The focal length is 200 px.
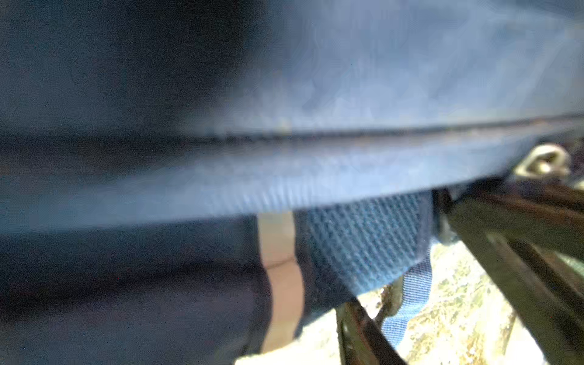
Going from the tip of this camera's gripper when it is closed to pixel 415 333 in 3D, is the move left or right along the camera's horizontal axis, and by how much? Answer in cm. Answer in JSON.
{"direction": "right", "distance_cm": 10.6}

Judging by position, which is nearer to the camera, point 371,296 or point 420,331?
point 371,296

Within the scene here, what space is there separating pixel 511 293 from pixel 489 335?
0.757ft

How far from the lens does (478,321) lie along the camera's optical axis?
0.673ft

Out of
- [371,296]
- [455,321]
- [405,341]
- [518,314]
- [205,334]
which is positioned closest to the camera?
[205,334]

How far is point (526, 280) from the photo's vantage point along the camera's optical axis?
7.0 cm

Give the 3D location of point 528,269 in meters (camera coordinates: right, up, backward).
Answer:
(0.083, -0.030, -0.071)

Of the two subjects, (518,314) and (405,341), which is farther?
(405,341)

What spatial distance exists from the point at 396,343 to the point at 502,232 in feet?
0.361

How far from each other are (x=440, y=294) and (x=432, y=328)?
30 mm

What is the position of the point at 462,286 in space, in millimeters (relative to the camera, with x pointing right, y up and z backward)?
(157, -91, -183)

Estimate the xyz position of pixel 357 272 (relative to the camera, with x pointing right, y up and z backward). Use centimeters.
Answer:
(2.6, -3.3, -7.5)

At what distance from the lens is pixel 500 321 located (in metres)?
0.223

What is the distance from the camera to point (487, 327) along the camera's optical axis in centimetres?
21.3

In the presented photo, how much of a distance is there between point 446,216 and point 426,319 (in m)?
0.133

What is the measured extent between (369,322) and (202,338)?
0.052 metres

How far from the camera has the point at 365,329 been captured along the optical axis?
0.066m

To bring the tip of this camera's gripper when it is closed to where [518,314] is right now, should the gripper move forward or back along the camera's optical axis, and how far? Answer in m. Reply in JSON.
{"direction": "back", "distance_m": 0.021}

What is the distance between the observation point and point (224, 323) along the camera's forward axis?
54 mm

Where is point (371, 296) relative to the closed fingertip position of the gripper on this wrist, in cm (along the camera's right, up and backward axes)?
(5.8, -2.4, -4.4)

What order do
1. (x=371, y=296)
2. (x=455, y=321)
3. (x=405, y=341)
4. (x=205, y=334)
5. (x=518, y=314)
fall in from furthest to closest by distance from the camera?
(x=455, y=321)
(x=405, y=341)
(x=371, y=296)
(x=518, y=314)
(x=205, y=334)

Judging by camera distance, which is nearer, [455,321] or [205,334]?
[205,334]

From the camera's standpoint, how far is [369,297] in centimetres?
13.7

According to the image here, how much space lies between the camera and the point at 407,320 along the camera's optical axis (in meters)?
0.134

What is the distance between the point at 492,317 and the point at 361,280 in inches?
10.02

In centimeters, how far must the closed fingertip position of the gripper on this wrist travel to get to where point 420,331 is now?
15.1

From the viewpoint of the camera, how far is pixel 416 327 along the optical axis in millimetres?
166
